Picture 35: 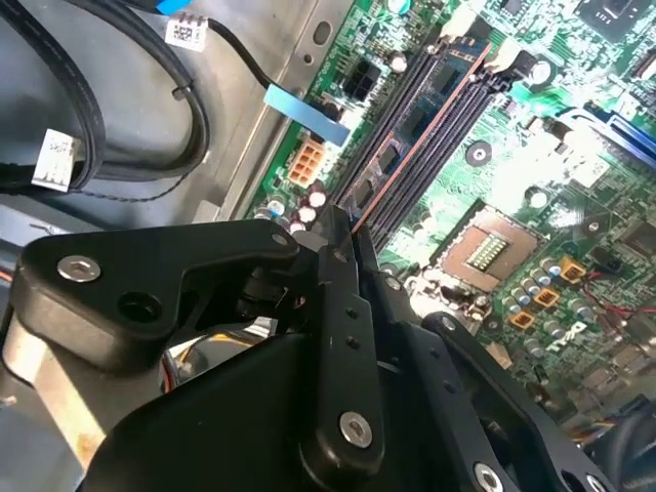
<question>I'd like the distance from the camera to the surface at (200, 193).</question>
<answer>20.8 cm</answer>
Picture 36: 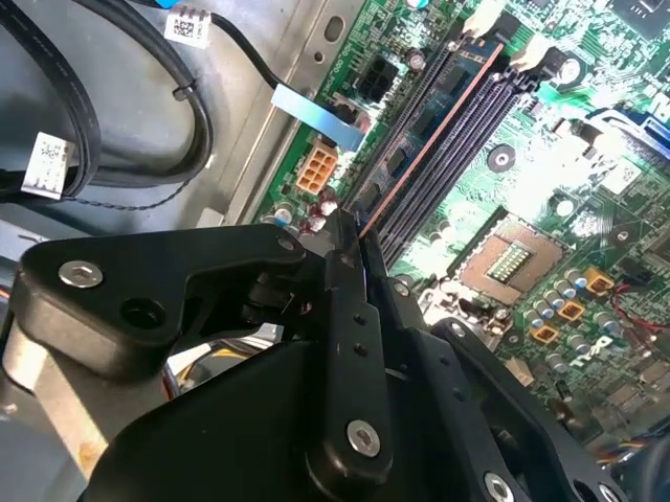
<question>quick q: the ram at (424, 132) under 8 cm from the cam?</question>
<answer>nope</answer>
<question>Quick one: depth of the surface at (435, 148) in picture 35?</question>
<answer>17.6 cm</answer>
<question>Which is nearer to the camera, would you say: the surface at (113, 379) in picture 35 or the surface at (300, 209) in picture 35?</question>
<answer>the surface at (113, 379) in picture 35</answer>
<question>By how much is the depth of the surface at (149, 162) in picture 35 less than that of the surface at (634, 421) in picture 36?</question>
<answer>3.8 cm</answer>
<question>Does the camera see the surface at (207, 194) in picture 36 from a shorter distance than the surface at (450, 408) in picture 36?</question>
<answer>nope</answer>
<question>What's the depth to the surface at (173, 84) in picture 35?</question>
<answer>18.3 cm</answer>
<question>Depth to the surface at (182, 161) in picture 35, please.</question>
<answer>19.3 cm</answer>
